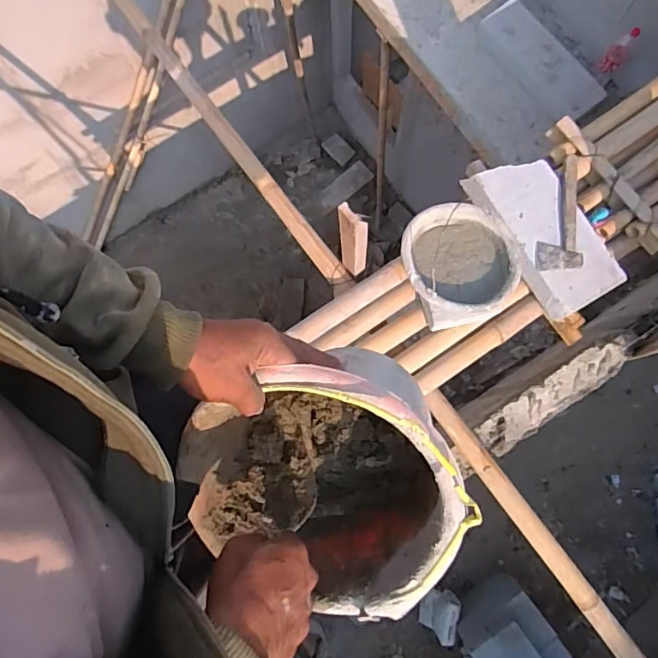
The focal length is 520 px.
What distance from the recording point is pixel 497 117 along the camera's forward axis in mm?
2234

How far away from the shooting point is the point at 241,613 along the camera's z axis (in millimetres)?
390

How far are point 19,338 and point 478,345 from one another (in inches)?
49.64

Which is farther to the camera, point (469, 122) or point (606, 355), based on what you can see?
point (469, 122)

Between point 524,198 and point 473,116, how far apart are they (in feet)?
3.489

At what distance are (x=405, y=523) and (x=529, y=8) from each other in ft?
8.451

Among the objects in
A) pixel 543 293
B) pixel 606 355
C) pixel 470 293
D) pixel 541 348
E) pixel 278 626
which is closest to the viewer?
pixel 278 626

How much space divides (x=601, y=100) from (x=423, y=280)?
1.579 m

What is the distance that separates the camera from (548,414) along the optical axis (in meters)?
1.422

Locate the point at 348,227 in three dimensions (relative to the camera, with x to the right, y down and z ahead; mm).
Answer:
(42, -219, 1116)

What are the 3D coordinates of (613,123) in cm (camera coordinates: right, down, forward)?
(79.4, -57.3, 144.5)

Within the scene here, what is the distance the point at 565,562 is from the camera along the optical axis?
1302 mm

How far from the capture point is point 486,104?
88.33 inches

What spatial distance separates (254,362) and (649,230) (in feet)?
4.339

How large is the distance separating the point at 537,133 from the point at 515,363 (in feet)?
3.298

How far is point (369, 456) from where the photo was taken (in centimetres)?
64.7

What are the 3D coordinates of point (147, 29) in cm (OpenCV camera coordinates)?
(-56.3, -93.0, 160.7)

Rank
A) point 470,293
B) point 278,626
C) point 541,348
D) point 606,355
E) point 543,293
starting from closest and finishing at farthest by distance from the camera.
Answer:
point 278,626, point 470,293, point 543,293, point 606,355, point 541,348

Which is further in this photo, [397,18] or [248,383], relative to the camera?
[397,18]

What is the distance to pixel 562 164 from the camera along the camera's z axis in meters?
1.379

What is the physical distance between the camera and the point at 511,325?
1.360 m

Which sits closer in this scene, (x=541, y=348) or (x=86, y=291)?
(x=86, y=291)

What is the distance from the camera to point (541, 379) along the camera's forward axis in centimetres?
145.3
